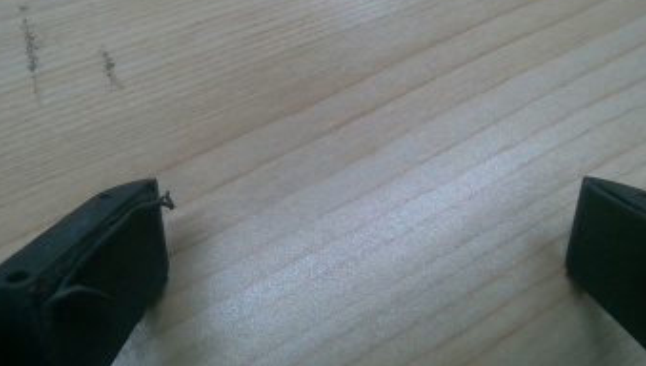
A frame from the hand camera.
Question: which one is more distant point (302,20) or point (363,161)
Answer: point (302,20)

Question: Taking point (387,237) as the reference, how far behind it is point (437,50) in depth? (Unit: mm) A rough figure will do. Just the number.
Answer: 25

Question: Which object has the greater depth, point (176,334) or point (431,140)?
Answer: point (431,140)

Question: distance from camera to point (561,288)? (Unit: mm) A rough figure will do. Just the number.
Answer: 97

